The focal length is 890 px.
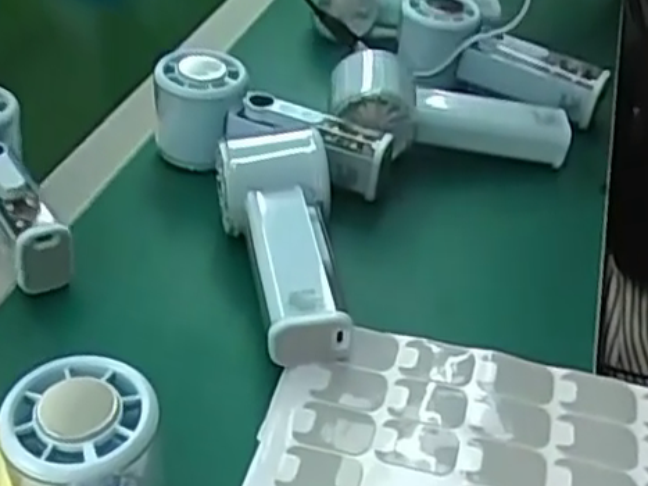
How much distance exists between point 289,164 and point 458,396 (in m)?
0.155

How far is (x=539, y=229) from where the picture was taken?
592 millimetres

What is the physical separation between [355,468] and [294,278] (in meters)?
0.095

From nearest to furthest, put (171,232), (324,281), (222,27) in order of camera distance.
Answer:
(324,281) < (171,232) < (222,27)

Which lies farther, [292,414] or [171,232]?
[171,232]

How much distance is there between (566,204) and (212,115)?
0.774 ft

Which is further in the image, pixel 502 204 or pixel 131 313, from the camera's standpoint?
pixel 502 204

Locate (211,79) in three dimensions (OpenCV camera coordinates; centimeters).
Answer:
(-6.8, -9.8, 53.6)

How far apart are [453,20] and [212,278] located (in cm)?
26.3

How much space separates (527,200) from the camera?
1.900ft

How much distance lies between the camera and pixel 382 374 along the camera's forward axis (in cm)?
42.0

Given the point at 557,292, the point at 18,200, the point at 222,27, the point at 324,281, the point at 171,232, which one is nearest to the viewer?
the point at 324,281

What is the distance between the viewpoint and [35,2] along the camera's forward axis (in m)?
1.473

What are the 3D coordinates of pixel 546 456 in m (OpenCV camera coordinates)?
(0.095, 0.091, 0.387)

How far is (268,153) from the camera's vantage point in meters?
0.478

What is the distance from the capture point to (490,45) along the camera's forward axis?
0.630 m

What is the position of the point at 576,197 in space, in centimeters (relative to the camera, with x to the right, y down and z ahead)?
(16.4, -2.9, 58.7)

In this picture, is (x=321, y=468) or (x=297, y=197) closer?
(x=321, y=468)

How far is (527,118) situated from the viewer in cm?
57.2

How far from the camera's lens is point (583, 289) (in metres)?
0.632

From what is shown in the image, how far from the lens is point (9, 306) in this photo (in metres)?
0.458

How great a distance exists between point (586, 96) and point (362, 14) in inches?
7.55

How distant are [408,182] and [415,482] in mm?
226
